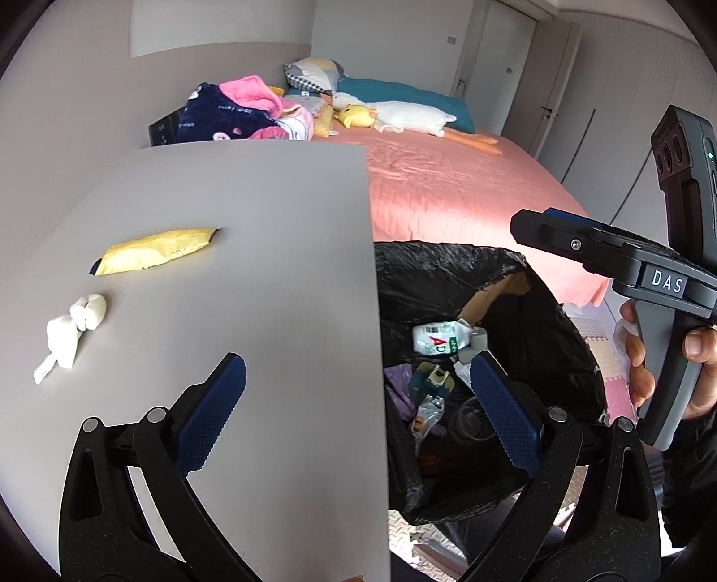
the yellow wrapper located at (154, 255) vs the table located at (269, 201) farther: The table
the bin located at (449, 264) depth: 17.6 inches
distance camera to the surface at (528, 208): 41.5 inches
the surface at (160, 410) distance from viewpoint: 2.5 inches
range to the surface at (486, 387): 3.7 inches
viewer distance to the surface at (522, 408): 2.7 inches
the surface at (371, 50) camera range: 79.7 inches
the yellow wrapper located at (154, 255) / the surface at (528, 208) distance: 51.8 inches
